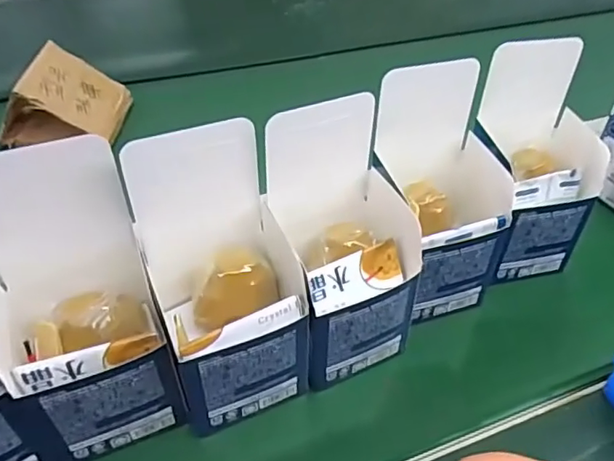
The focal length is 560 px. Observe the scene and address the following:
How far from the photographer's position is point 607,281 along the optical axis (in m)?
0.620

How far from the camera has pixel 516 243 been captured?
0.444m

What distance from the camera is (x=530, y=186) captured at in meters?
0.432

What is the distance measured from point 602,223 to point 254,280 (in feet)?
1.494

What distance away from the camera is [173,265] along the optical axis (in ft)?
1.237

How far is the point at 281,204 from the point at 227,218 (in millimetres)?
37

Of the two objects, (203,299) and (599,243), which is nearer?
(203,299)

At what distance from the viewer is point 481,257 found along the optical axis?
41.2 centimetres

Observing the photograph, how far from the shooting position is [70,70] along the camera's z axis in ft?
2.015

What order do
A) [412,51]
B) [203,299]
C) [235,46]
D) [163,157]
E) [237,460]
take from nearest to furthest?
[163,157] → [203,299] → [237,460] → [412,51] → [235,46]

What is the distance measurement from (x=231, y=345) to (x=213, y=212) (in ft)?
0.293

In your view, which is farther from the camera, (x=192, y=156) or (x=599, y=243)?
(x=599, y=243)

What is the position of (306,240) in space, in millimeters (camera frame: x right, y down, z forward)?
(0, 7, 409)

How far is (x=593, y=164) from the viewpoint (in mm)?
431

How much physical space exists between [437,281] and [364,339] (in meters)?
0.077

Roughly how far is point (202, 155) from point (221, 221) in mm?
51

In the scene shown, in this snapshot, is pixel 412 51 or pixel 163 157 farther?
pixel 412 51

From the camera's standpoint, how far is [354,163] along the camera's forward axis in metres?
0.389

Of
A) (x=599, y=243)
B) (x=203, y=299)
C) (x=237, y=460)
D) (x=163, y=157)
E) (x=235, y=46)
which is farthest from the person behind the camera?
(x=235, y=46)

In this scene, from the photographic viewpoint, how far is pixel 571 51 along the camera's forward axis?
1.408ft

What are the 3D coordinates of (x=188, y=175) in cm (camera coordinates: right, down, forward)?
(-7.2, -3.4, 34.6)

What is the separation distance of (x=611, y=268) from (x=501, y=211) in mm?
300

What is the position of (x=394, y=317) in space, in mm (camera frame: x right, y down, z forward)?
(61, 61, 386)
